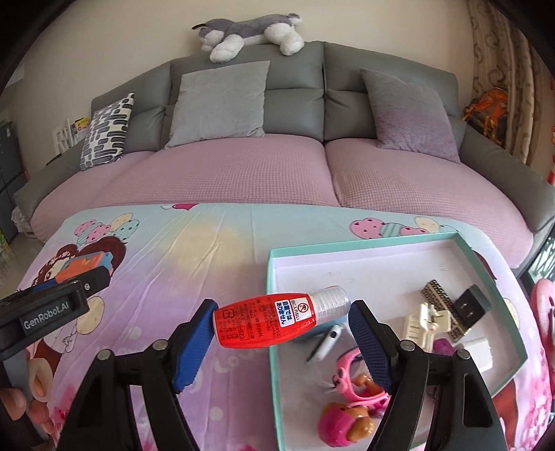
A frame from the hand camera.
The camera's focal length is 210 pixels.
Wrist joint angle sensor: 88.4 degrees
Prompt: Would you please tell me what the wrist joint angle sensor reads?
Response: 88.4 degrees

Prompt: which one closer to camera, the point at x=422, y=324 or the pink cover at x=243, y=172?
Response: the point at x=422, y=324

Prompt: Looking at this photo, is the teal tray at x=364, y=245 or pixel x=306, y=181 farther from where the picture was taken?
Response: pixel x=306, y=181

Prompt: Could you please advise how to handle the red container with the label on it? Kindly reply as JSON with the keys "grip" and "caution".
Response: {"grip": "hold it gently but firmly around the body", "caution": "avoid squeezing hard or dropping it, and keep it level in case it is not sealed"}

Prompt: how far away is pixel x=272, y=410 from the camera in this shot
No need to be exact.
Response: ~14 centimetres

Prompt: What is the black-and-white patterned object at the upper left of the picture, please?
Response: A cushion

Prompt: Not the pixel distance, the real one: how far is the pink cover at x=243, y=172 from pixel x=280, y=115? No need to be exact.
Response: ~46 centimetres

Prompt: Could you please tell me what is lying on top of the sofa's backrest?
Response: A grey and white plush toy

